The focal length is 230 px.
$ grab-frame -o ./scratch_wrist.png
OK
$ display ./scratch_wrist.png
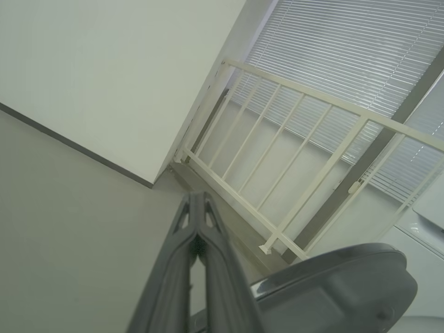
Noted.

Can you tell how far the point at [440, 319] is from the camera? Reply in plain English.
Around 37.3 cm.

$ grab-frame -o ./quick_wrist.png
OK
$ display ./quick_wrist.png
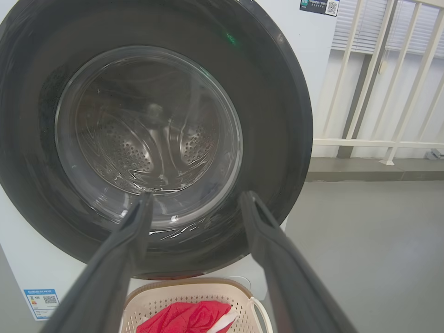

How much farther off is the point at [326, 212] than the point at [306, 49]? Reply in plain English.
85.3 cm farther.

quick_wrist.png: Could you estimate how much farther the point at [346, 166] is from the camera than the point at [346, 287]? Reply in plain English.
82.5 cm behind.

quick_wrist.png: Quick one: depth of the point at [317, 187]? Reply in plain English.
The depth is 147.2 cm.

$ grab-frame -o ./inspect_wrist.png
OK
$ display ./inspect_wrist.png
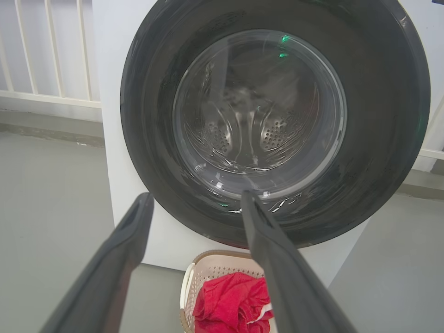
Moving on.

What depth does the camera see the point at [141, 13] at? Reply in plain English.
It's about 36.8 cm away.

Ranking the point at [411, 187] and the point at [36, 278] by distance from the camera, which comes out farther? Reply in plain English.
The point at [411, 187] is farther.

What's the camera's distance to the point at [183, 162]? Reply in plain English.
48.9 cm.

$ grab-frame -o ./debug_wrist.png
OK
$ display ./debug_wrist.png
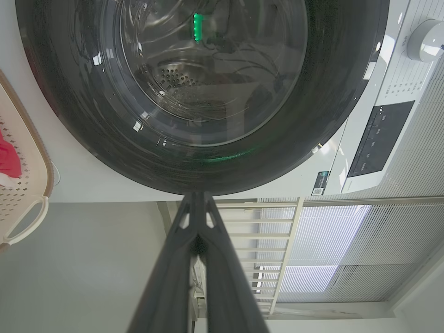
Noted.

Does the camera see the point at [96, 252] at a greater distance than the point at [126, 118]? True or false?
True

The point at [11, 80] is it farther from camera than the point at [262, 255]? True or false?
False

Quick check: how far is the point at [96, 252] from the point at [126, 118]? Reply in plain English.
Close to 71.7 cm.

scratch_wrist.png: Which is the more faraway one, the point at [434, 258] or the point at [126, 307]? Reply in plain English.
My answer is the point at [126, 307].

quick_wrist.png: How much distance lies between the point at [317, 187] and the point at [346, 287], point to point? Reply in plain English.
Close to 78.2 cm.

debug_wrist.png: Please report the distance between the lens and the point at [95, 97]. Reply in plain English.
Estimated at 36.3 cm.

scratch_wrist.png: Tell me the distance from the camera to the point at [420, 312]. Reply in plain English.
About 38.4 cm from the camera.

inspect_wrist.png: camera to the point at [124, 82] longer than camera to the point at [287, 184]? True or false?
False

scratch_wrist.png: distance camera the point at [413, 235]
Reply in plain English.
Somewhere near 41.1 cm.

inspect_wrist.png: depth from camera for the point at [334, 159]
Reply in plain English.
Depth: 46.5 cm.

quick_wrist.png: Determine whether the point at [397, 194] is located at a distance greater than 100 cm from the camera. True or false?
True

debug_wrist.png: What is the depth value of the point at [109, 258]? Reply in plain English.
The point at [109, 258] sits about 96.6 cm away.

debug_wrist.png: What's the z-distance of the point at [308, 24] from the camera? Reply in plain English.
Around 33.6 cm.

